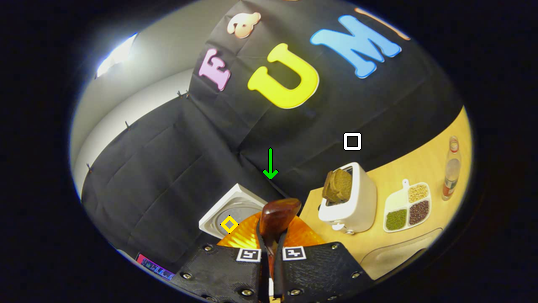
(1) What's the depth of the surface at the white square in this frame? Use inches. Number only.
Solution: 21.3
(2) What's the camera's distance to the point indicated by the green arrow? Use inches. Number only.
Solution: 36.2
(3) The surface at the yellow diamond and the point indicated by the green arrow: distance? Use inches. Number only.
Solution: 23.0
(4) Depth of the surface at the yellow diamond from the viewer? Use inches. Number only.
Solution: 13.9
